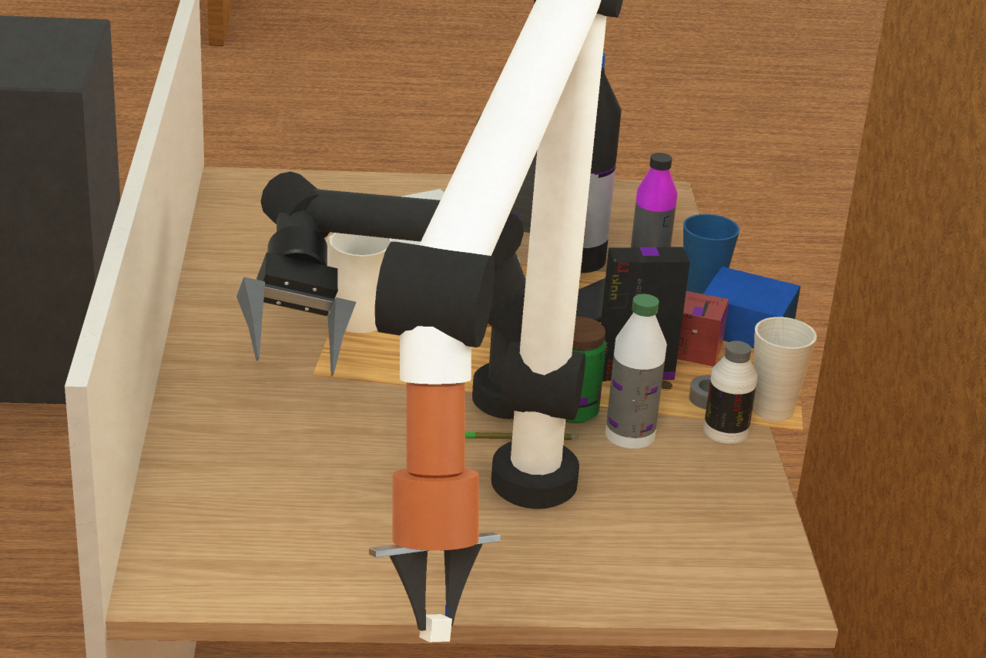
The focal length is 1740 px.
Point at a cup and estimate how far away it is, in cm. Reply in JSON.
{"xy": [780, 365], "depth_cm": 210.2}
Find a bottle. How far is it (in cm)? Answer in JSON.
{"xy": [636, 377], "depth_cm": 203.5}
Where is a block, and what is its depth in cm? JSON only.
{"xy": [437, 629], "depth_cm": 143.3}
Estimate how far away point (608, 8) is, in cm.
170.5
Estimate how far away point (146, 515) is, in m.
1.918
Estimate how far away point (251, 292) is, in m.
1.981
